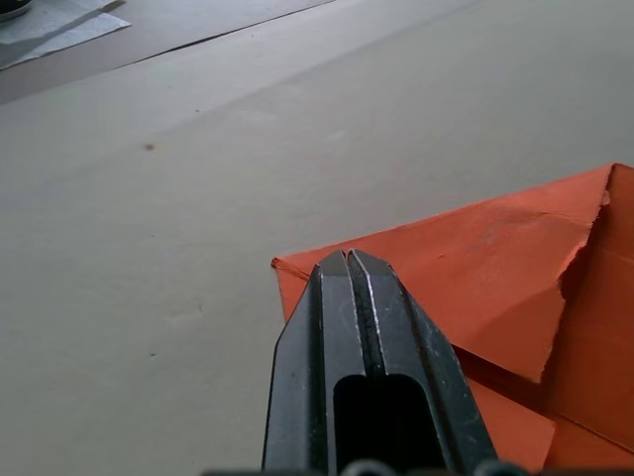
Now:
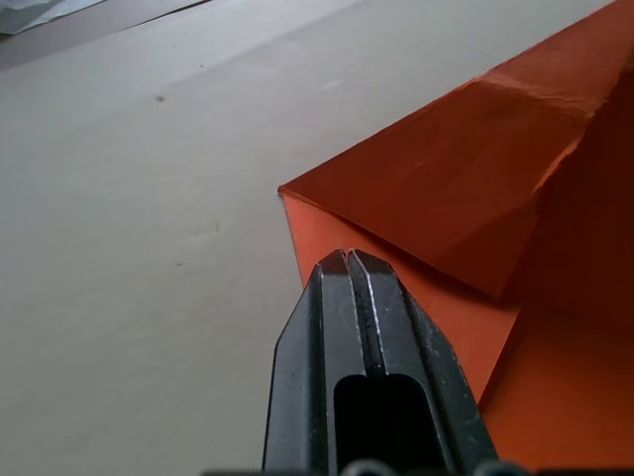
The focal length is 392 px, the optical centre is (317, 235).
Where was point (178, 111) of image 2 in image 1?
[168, 162]
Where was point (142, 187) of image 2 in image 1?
[118, 254]
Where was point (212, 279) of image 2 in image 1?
[191, 377]
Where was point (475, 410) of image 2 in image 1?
on the gripper
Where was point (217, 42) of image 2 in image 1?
[215, 84]
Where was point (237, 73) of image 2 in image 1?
[234, 120]
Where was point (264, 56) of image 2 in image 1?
[264, 101]
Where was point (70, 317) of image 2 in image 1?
[13, 427]
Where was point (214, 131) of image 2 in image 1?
[205, 187]
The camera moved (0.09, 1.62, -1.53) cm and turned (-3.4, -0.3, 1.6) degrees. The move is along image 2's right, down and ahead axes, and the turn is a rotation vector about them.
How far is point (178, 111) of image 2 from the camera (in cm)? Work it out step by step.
In image 1: (168, 162)
Lens distortion: small
Without the rotation = (168, 162) rotated by (3.4, 0.3, -1.6) degrees = (166, 142)
Disparity in y = 142 - 111 = 31 px
Pixels from centre = 142 - 235 = -93 px
Depth = (focal length * move down - pixels from centre * move ahead) / disparity = (392 * 1.62 - (-93) * (-1.53)) / 31 = (635.04 - 142.29) / 31 = 492.75 / 31 = 15.9 cm
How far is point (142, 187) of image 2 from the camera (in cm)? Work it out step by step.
In image 1: (118, 254)
Lens distortion: small
Without the rotation = (118, 254) rotated by (3.4, 0.3, -1.6) degrees = (121, 236)
Disparity in y = 236 - 187 = 49 px
Pixels from centre = 236 - 235 = 1 px
Depth = (focal length * move down - pixels from centre * move ahead) / disparity = (392 * 1.62 - 1 * (-1.53)) / 49 = (635.04 - (-1.53)) / 49 = 636.57 / 49 = 13.0 cm
